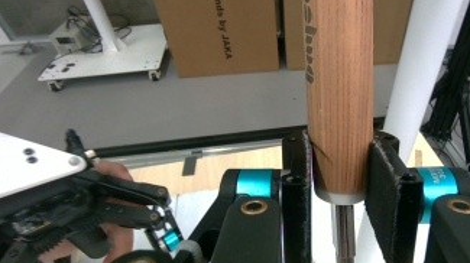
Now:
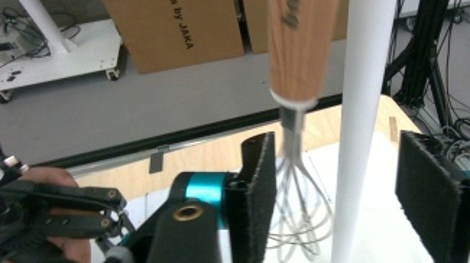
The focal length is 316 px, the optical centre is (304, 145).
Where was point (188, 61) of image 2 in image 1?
[225, 70]
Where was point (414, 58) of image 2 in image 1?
[446, 92]
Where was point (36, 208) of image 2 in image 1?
[97, 196]
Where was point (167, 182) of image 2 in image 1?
[198, 185]
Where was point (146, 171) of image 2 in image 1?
[179, 173]
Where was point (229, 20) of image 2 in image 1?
[268, 37]
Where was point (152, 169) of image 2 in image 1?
[185, 172]
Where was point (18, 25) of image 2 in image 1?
[78, 22]
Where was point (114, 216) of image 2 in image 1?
[161, 211]
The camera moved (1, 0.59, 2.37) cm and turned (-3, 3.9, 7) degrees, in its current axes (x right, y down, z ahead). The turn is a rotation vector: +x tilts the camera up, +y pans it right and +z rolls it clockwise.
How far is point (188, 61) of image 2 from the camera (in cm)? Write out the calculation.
In image 1: (225, 70)
Lens distortion: small
Without the rotation = (225, 70) rotated by (3, -3.9, -7) degrees = (191, 63)
Disparity in x = 191 - 188 = 3 px, too small to triangulate
Depth by eye ~ 185.1 cm
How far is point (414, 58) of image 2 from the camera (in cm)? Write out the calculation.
In image 1: (446, 92)
Lens distortion: small
Without the rotation = (446, 92) rotated by (3, -3.9, -7) degrees = (414, 61)
Disparity in y = 61 - 58 = 3 px, too small to triangulate
Depth by eye ~ 137.2 cm
